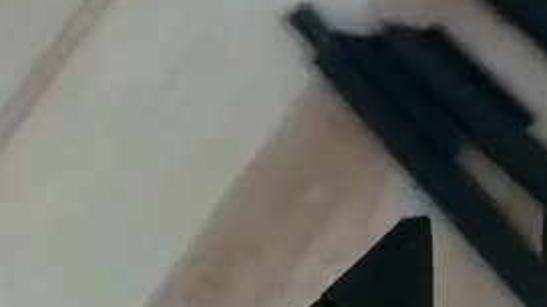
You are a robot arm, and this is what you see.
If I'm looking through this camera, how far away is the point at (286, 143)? 14.4 cm
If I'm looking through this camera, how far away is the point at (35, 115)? 15.1 cm
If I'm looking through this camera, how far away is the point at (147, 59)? 14.6 cm
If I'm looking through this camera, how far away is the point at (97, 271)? 15.4 cm
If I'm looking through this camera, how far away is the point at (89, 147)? 15.0 cm
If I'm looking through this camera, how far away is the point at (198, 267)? 15.0 cm
